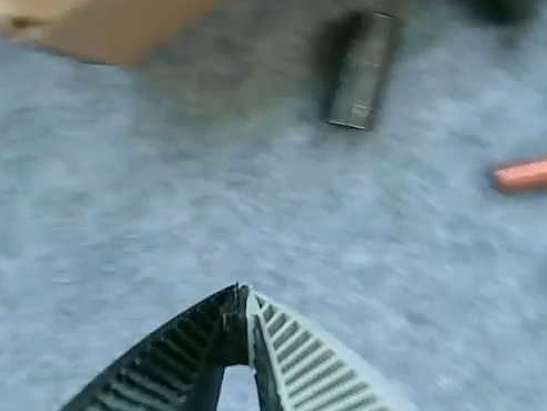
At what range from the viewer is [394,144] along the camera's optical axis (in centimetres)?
16.3

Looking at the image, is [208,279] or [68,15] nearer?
[68,15]

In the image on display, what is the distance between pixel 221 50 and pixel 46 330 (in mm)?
121

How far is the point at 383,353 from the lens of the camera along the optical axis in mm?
177

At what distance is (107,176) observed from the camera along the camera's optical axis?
6.81 inches

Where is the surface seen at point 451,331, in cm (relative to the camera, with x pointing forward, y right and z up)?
(17.3, 6.1, -4.3)

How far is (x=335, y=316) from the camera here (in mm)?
176

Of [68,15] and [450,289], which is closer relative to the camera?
[68,15]

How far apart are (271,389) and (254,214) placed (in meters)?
0.081

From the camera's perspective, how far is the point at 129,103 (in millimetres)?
167

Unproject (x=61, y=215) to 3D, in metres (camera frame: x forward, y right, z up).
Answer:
(0.177, -0.075, -0.004)

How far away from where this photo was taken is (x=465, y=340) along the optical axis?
0.570ft

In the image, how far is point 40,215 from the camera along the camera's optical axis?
0.178 metres

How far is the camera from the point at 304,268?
17.4cm

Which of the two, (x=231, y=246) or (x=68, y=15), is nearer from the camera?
(x=68, y=15)

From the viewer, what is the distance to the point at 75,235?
0.584 feet

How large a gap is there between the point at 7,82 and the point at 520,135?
0.549 feet

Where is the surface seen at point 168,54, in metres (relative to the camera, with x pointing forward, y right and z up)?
(0.163, -0.034, 0.049)

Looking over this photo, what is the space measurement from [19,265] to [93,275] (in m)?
0.028

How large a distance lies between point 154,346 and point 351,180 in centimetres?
8.9

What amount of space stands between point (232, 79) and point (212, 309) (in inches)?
3.09
